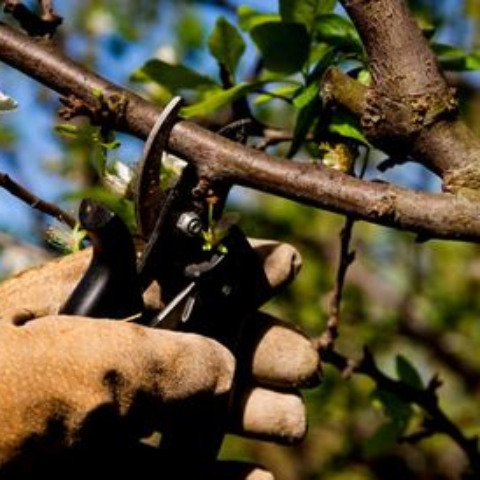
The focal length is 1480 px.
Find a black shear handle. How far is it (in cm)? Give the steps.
Location: (105, 268)
Edge pixels: (102, 205), (107, 317)
Apparent size = √((107 − 102)² + (317 − 205)²) = 112 px
Real size ≈ 4.0 cm
Depth = focal length × real size / apparent size = 1480 × 4.0 / 112 = 52.9 cm
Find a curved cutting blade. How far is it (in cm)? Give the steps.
Location: (153, 170)
Edge pixels: (141, 237), (172, 98)
Apparent size = √((172 − 141)² + (237 − 98)²) = 142 px
Real size ≈ 5.1 cm
Depth = focal length × real size / apparent size = 1480 × 5.1 / 142 = 53.2 cm
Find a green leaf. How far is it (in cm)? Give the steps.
Location: (172, 76)
Edge pixels: (137, 70), (216, 84)
Apparent size = √((216 − 137)² + (84 − 70)²) = 80 px
Real size ≈ 3.1 cm
Depth = focal length × real size / apparent size = 1480 × 3.1 / 80 = 57.4 cm
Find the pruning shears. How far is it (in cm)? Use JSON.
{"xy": [177, 272], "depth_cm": 55.0}
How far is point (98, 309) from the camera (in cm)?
53.3
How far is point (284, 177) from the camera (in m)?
0.51
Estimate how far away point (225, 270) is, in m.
0.55
